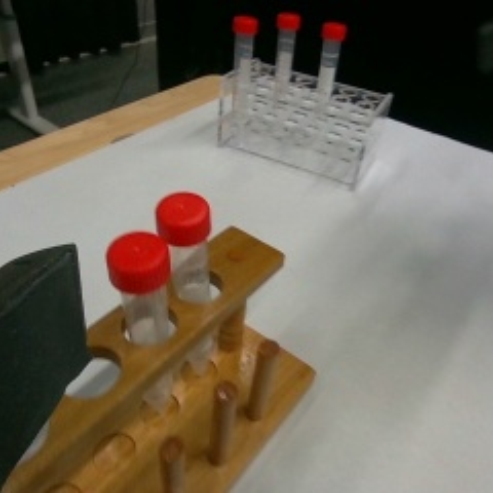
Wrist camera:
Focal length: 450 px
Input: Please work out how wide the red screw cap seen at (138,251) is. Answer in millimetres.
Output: 20
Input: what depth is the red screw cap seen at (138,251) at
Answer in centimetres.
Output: 14.8
